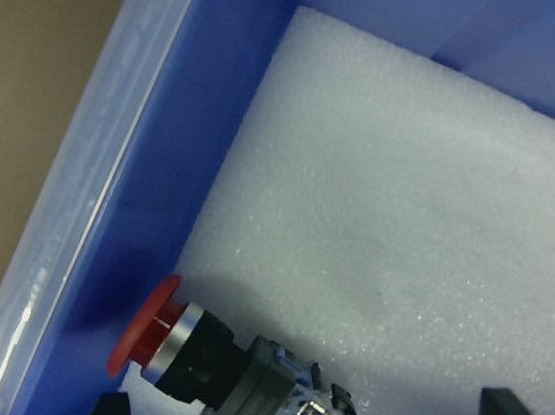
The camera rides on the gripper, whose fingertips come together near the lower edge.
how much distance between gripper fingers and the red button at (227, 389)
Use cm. 3.2 cm.
